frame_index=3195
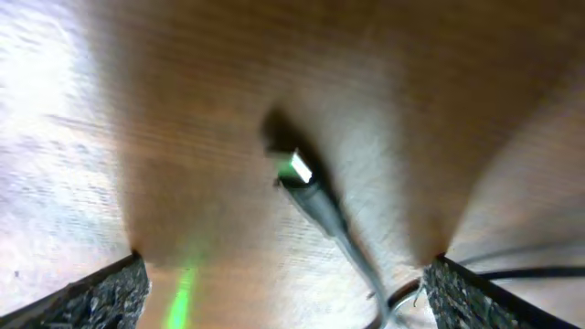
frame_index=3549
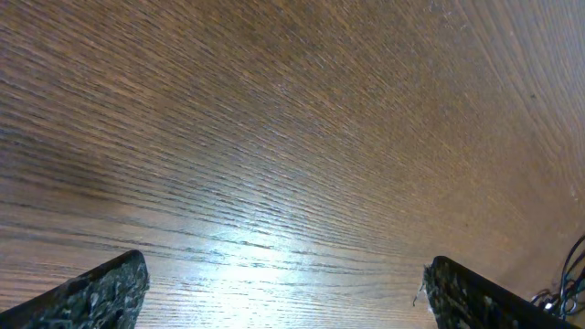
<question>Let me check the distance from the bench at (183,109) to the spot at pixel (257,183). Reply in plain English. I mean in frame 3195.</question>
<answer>Just about 2.3 centimeters.</answer>
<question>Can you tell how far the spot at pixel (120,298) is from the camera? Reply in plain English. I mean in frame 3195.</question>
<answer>Looks like 8.0 centimeters.</answer>
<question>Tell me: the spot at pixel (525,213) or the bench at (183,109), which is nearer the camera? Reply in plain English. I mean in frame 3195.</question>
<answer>The bench at (183,109) is nearer.</answer>
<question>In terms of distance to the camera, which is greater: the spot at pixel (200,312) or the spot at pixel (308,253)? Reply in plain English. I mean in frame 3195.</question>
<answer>That's the spot at pixel (200,312).</answer>
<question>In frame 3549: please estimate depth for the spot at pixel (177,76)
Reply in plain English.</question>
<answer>The depth is 9.7 centimeters.</answer>
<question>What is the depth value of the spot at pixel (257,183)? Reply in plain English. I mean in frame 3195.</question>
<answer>About 6.7 centimeters.</answer>
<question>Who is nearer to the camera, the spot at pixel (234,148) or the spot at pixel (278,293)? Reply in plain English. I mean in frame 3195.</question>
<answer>The spot at pixel (234,148) is the nearer one.</answer>
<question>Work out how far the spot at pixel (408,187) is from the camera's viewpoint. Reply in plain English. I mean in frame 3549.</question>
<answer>I'd estimate 18.3 centimeters.</answer>
